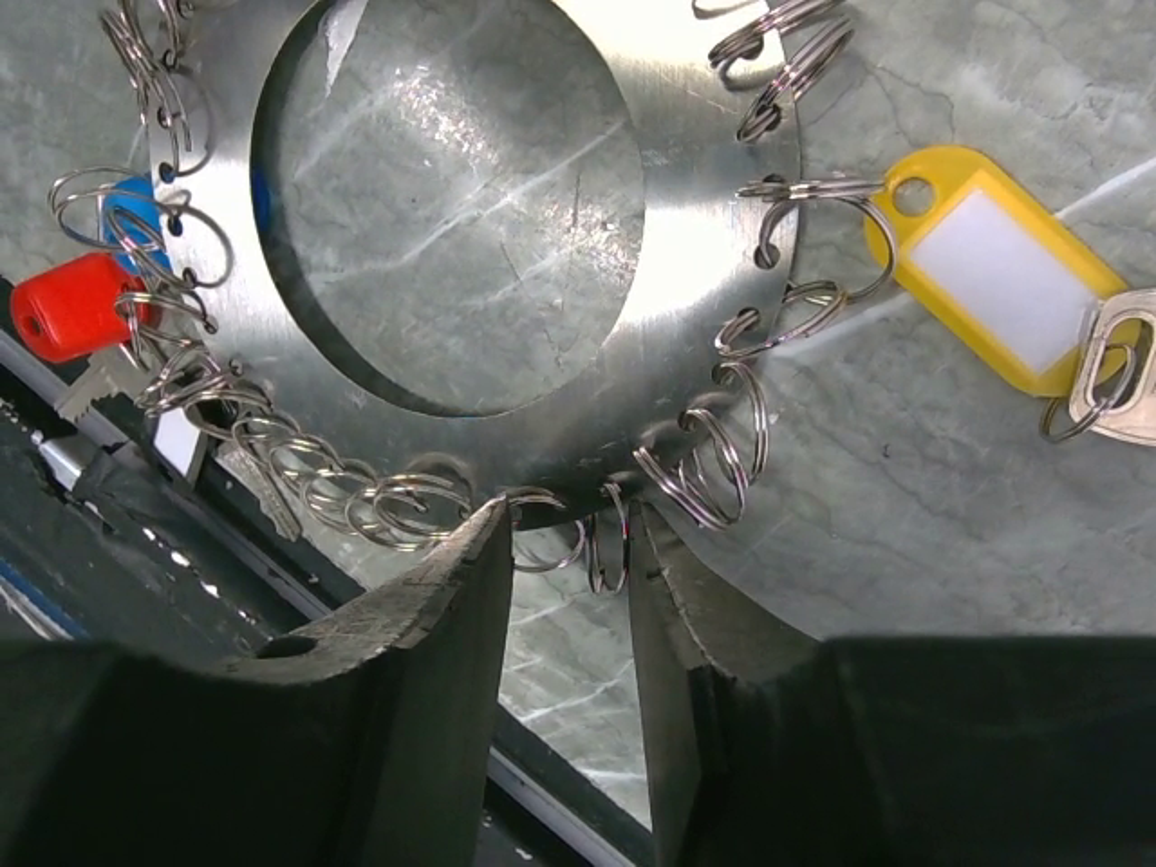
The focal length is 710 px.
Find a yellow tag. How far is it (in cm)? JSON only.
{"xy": [1017, 288], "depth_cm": 11.4}
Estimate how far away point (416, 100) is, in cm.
13.9
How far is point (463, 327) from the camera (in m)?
0.152
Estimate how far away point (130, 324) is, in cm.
17.5
